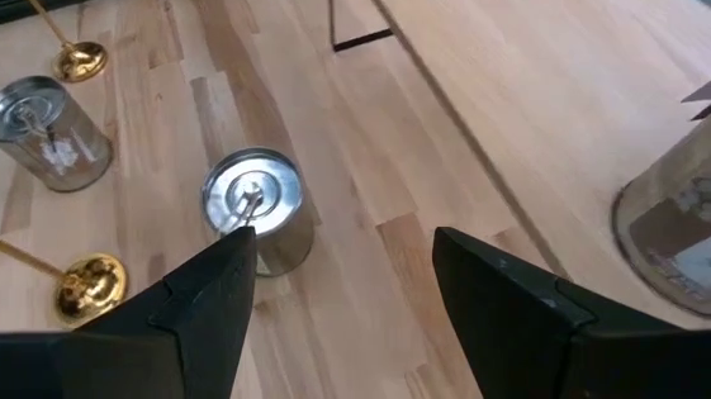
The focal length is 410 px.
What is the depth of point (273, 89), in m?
0.469
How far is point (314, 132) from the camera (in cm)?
43.3
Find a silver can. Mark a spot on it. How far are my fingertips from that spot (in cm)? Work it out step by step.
Where the fingertips would meet: pixel (354, 243), depth ≈ 10.9 cm
Silver can: pixel (36, 124), depth ≈ 35.1 cm
Forward = object depth − fingertip depth = 35.1 − 10.9 = 24.2 cm
Right of the fingertips ≈ -25.1 cm
Down from the fingertips ≈ -6.1 cm
Straight-line distance = √(forward² + right² + down²) = √(24.2² + (-25.1)² + (-6.1)²) = 35.4 cm
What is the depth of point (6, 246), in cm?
26.9
